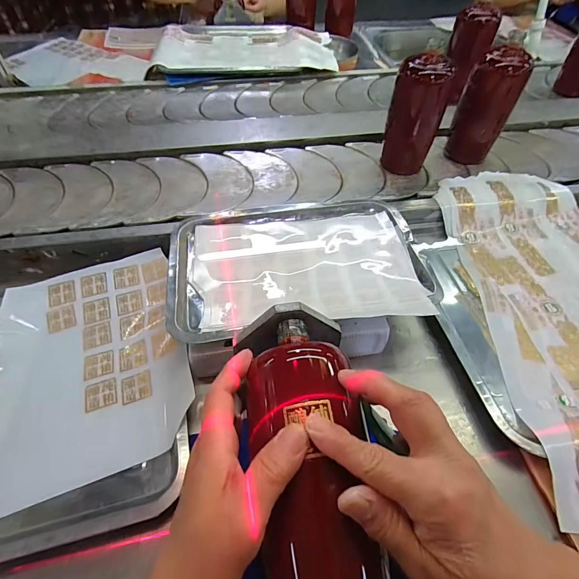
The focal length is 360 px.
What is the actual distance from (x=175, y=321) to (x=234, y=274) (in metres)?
0.093

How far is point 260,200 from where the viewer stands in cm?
56.6

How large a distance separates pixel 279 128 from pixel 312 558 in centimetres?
69.7

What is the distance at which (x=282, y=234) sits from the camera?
47.4 cm

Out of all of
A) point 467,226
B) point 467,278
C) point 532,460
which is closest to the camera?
point 532,460

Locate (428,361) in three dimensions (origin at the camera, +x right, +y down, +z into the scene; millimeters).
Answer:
(161, 84, 413)

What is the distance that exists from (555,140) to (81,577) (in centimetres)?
96.5

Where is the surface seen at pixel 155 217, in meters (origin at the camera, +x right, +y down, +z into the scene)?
(-0.198, -0.106, 0.527)

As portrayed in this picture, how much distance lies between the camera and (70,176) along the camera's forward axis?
1.939 ft

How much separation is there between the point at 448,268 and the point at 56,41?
124.9cm

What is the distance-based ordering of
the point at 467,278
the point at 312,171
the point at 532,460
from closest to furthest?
the point at 532,460, the point at 467,278, the point at 312,171

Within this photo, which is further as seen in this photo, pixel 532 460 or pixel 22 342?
pixel 22 342

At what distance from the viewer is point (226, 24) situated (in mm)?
943

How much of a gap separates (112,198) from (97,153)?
0.112 metres

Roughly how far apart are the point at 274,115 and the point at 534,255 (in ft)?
1.770

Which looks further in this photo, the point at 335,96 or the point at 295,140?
the point at 335,96

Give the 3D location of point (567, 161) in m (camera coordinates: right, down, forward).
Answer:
(0.520, -0.239, 0.664)

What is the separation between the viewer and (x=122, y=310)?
1.469 ft

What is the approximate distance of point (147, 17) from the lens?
5.763 ft

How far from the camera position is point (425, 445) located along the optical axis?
0.663 feet

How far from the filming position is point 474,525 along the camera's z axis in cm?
17.8

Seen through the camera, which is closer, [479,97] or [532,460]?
[532,460]

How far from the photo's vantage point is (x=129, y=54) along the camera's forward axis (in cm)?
99.9
